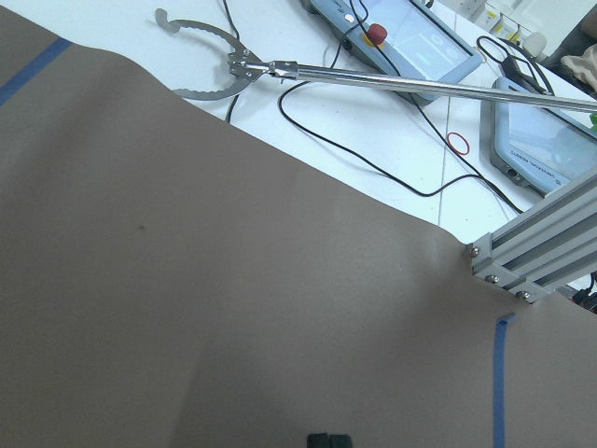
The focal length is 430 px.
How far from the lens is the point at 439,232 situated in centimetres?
37.5

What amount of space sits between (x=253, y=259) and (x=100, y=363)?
4.35 inches

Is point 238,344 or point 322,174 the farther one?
point 322,174

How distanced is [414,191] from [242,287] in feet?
1.13

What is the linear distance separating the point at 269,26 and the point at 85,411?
1.801 feet

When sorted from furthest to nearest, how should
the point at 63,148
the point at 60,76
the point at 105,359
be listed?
the point at 60,76, the point at 63,148, the point at 105,359

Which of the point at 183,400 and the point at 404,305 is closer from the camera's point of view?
the point at 183,400

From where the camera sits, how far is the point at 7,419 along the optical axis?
201 millimetres

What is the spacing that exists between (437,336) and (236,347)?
15.2cm

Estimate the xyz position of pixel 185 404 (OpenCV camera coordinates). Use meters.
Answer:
(-0.061, 0.096, 0.233)

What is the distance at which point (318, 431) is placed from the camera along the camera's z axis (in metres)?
0.25

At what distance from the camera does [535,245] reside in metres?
0.32

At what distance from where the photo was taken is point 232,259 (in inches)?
11.35

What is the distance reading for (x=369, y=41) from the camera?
2.076 feet

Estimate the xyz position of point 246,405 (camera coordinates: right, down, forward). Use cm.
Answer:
(-3.0, 10.1, 24.5)

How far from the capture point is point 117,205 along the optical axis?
0.903ft

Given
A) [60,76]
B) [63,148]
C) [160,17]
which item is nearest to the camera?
[63,148]

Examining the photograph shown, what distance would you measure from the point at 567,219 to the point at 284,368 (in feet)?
0.71

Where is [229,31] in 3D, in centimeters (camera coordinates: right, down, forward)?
(-9.3, -25.8, 57.3)

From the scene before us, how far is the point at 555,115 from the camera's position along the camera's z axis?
30.14 inches

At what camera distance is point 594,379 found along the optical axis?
0.36 meters

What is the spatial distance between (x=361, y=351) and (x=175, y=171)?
0.18 meters
